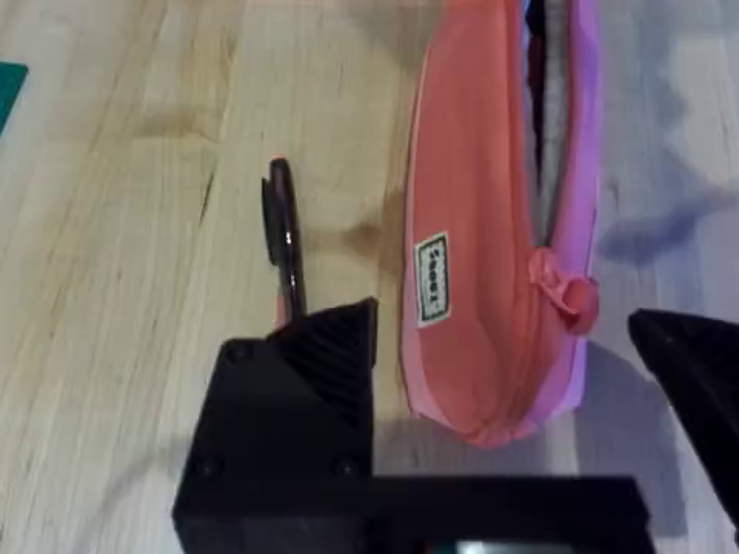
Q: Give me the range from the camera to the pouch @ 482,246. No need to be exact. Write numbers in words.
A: twenty-one centimetres
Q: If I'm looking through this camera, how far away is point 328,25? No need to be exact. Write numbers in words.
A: thirty-three centimetres
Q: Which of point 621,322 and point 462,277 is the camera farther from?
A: point 621,322
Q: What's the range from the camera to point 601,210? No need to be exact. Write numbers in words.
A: twenty-nine centimetres
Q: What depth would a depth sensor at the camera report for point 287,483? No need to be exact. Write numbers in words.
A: ten centimetres
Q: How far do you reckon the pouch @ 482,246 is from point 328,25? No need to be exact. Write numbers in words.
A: nineteen centimetres
